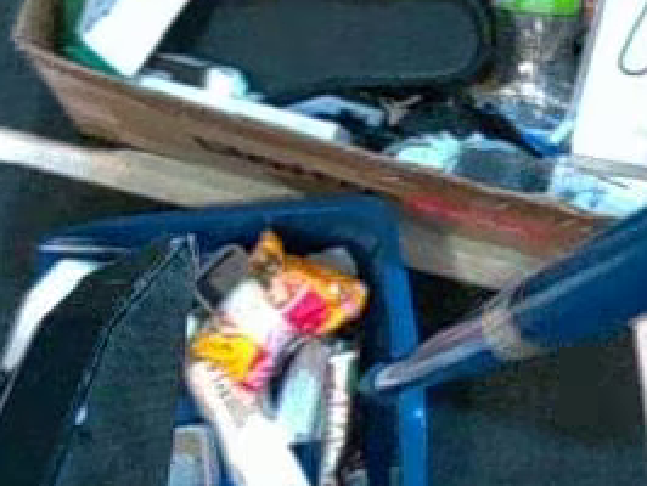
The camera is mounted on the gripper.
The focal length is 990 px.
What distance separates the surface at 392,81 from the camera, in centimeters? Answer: 69.7 centimeters
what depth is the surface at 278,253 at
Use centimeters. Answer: 69.8 centimeters
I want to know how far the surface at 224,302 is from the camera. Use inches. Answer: 27.4 inches
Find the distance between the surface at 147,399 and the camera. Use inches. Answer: 3.8 inches
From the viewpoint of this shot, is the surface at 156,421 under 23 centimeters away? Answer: yes
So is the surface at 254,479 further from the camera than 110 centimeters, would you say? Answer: no
